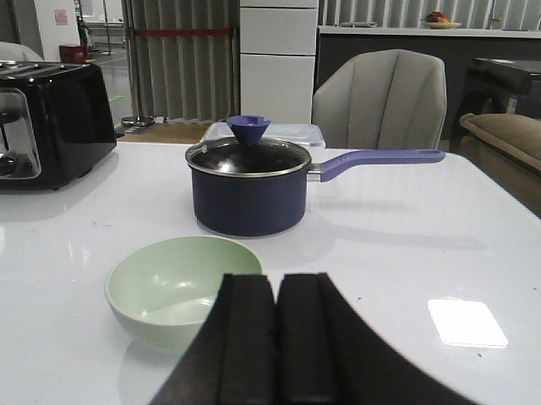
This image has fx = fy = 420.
(1) Range to the point at (277, 340) (cm)?
Solution: 9.1 cm
(2) Out of the point at (336, 134) and the point at (459, 280), which one is the farther away?
Solution: The point at (336, 134)
(3) Between the point at (241, 131) and the point at (351, 142), which is at greater depth?
Solution: The point at (351, 142)
